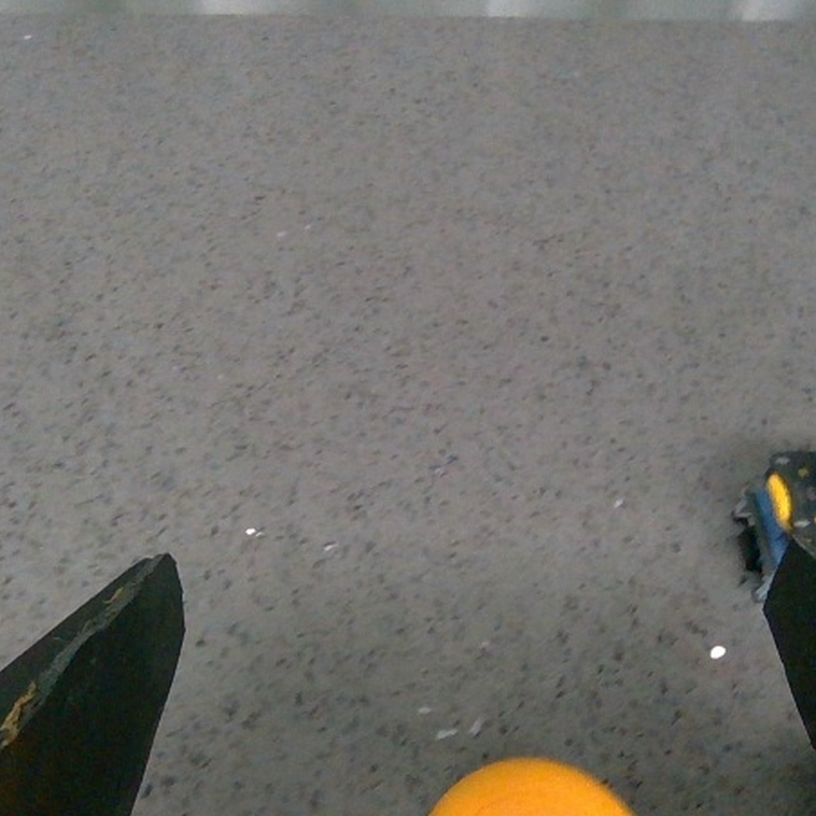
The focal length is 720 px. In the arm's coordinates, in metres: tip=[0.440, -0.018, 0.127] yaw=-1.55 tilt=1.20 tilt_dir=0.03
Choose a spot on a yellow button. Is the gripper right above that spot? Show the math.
Yellow button: at (517, 798)
Going straight down, the gripper lands at: (433, 755)
Gap right in the image ≈ 0.008 m
Gap up in the image ≈ -0.024 m
Image right, in the arm's axes = (cos(yaw), sin(yaw)) = (cos(-1.55), sin(-1.55)) = (0.021, -1.000)
Image up, in the arm's axes = (-sin(yaw), cos(yaw)) = (1.000, 0.021)
Move = gap right · image right + gap up · image up = 0.008 · (0.021, -1.000) + (-0.024) · (1.000, 0.021) = (-0.024, -0.009) m
Goal = tip + move = (0.440, -0.018) + (-0.024, -0.009) = (0.416, -0.027) m
Distance to move = √((-0.024)² + (-0.009)²) = 0.026 m
Lined up (within 0.02 m)? 0.026 ≥ 0.02, so no
